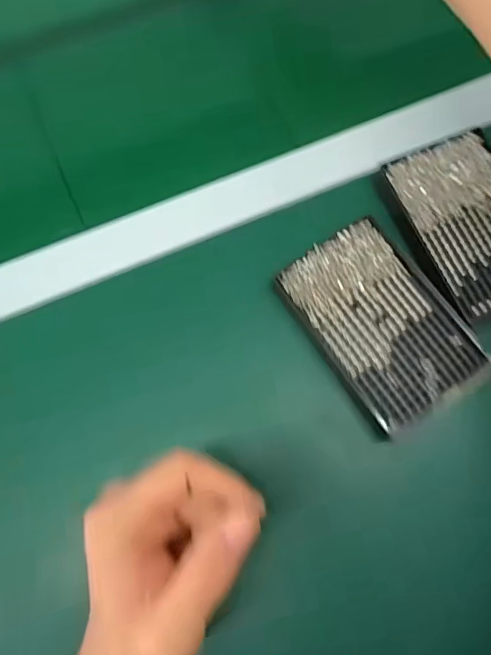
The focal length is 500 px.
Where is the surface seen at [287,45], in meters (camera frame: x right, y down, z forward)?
(0.048, -0.314, 0.531)

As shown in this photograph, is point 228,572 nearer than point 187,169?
Yes

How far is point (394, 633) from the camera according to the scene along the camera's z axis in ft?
1.16

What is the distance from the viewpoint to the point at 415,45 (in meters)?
0.47

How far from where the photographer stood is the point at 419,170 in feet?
1.20

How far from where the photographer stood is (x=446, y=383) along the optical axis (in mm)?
333

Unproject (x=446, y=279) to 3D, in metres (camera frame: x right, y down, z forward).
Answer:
(0.146, -0.036, 0.353)

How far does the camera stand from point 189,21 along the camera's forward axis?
0.52 m

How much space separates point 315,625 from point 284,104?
502 mm

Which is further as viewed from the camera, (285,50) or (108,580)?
(285,50)

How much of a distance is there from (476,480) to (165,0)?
1.767 feet

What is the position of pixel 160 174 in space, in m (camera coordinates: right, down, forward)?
(-0.094, -0.177, 0.563)

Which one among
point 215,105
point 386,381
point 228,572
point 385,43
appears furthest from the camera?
point 215,105

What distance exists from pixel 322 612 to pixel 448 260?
10.47 inches

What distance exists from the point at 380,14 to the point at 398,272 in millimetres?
306

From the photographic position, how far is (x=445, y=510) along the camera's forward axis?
14.22 inches

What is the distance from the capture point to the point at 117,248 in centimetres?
43.3

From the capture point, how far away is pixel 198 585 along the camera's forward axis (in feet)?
0.75

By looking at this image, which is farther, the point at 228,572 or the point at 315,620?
the point at 315,620

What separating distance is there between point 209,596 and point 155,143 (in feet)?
1.53

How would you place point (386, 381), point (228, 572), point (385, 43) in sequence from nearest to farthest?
point (228, 572) → point (386, 381) → point (385, 43)

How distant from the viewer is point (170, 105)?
0.55 m

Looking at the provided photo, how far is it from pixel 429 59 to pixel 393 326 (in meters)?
0.30
